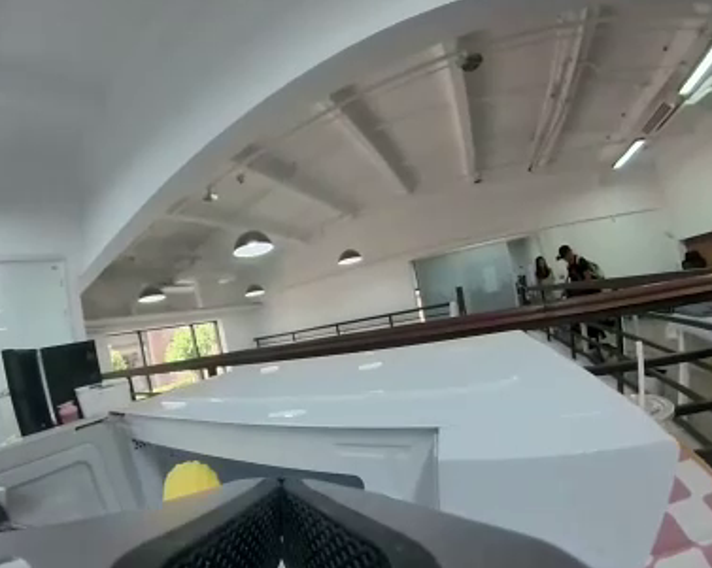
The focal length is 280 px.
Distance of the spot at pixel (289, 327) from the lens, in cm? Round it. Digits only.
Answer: 480
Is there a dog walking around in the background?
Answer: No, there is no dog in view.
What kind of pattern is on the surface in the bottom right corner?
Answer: It has a red-and-white checked pattern.
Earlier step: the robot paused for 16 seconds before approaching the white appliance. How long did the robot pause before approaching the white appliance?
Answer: 16 seconds
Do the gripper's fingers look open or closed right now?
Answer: They look closed.
